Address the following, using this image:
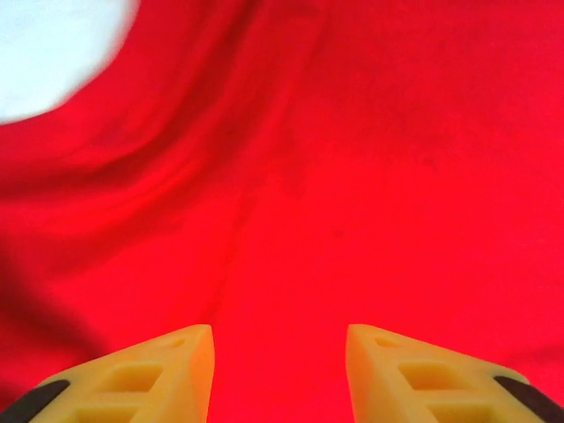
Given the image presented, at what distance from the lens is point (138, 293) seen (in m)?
0.160

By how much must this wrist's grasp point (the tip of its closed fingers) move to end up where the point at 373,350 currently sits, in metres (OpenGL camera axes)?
(0.020, 0.006, 0.019)

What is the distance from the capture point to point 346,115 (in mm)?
151

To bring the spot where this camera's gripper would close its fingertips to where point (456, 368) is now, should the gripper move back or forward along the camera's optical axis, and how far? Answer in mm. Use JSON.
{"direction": "back", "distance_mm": 26}

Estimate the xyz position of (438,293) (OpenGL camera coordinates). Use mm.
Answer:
(84, -42, -179)

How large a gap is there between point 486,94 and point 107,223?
17.8 cm

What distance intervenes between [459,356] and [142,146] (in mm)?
132

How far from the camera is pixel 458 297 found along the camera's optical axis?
181mm

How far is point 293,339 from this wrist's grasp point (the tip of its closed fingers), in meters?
0.088

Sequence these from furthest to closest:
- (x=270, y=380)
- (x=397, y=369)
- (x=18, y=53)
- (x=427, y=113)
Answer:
(x=270, y=380) > (x=427, y=113) > (x=18, y=53) > (x=397, y=369)

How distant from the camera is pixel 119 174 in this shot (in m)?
0.144

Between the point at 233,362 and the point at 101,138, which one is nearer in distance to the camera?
the point at 101,138

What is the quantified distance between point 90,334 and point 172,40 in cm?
13.6

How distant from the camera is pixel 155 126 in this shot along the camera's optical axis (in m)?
0.142

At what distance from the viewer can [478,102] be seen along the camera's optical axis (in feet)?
0.511

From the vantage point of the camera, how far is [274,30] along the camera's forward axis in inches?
5.45

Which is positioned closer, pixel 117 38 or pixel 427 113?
pixel 117 38

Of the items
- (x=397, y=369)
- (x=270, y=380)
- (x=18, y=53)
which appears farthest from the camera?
(x=270, y=380)

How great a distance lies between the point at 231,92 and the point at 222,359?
0.420ft

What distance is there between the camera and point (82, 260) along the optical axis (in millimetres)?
149

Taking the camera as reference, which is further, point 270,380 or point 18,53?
point 270,380

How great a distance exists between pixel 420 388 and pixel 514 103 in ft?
0.476

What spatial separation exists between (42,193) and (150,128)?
0.052m

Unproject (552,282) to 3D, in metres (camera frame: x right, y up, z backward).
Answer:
(0.149, -0.038, -0.185)

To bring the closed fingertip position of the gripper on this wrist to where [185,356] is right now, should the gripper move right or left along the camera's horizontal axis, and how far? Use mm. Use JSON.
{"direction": "left", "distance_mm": 20}

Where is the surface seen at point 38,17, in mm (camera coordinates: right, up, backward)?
(-89, 73, -128)

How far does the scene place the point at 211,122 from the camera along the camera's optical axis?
145 millimetres
